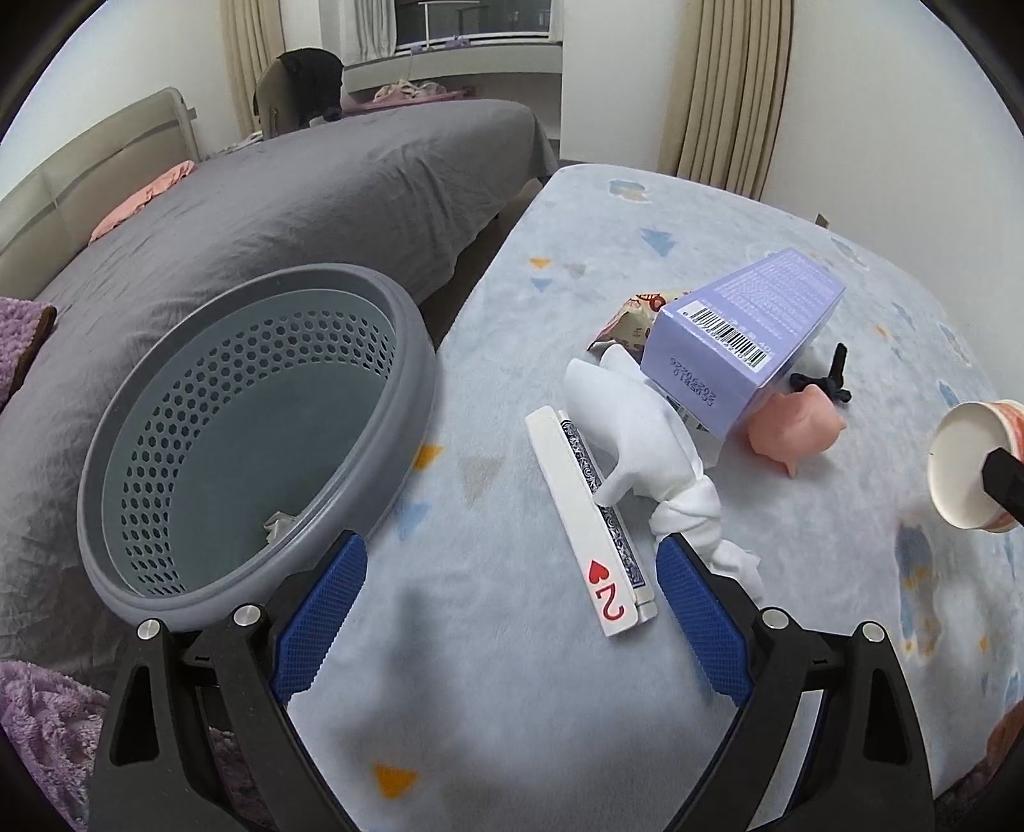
Query: Which half of the frame is the worse place to drop a tool that must not touch the part of the grey cover located at <288, 212>, right or left?
Result: left
Query: Pushing the pink pig toy from its right side in the image, would it travel toward the middle or the edge of the photo?
Result: the middle
Query: Which side of the grey cover located at <288, 212> do I nudge, left or right, so it ends up farther from the middle of the image?
Result: right
Query: Would shifting the playing card pack a little to the left in the picture bring it closer to the pink pig toy there?
Result: no
Query: If the screen darkens row by row starting at the top, which of the snack wrapper or the playing card pack goes dark first?
Result: the snack wrapper
